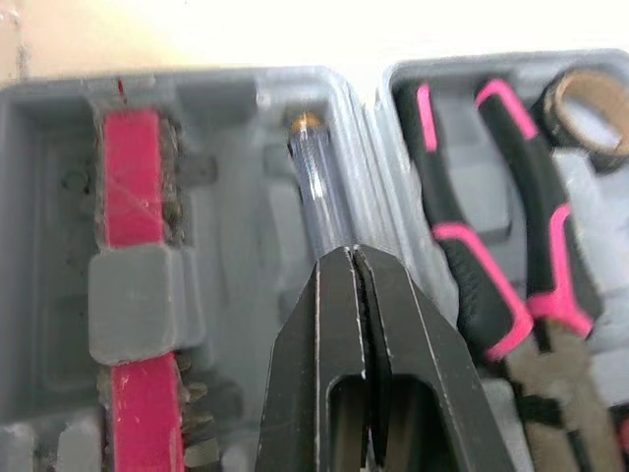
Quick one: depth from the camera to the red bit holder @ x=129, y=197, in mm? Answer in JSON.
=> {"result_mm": 108}
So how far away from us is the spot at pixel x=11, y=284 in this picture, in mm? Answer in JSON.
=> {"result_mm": 103}
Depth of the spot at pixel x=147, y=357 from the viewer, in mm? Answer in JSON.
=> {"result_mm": 93}
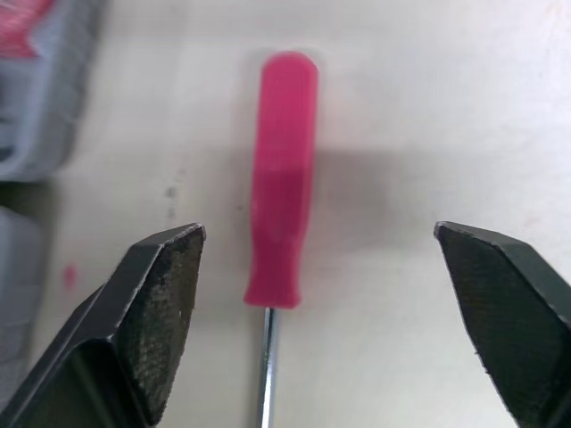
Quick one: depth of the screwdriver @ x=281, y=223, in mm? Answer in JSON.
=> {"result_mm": 125}
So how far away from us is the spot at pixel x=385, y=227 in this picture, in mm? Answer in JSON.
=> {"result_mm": 131}
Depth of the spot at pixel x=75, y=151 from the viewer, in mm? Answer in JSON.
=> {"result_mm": 146}
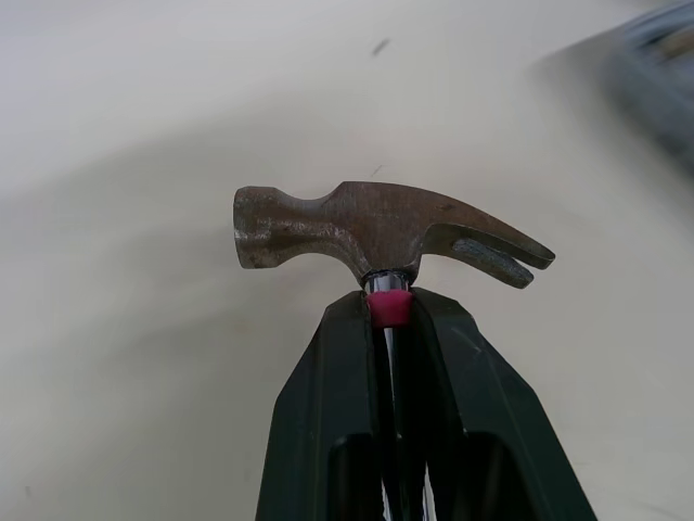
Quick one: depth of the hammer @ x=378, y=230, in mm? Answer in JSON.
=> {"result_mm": 101}
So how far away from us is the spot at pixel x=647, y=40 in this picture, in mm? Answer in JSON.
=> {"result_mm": 176}
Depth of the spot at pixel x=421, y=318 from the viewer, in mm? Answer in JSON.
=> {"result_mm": 79}
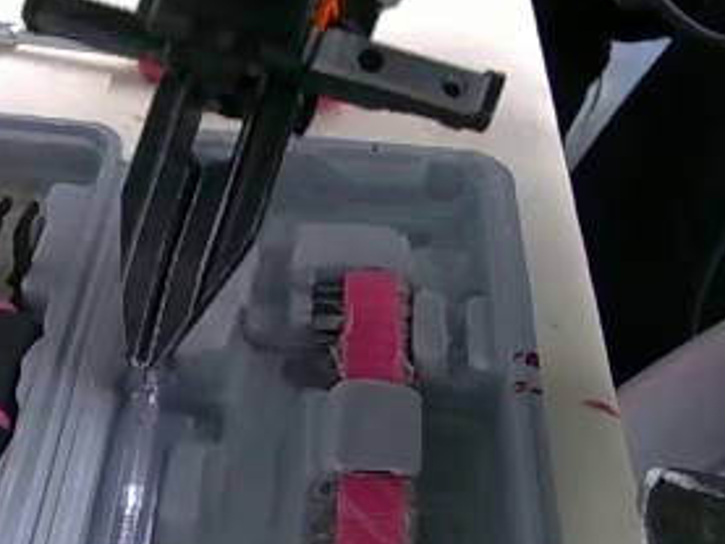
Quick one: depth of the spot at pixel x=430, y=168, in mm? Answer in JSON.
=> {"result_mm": 333}
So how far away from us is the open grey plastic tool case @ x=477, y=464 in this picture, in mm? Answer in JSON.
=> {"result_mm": 260}
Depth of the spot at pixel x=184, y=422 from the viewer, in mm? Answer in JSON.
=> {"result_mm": 257}
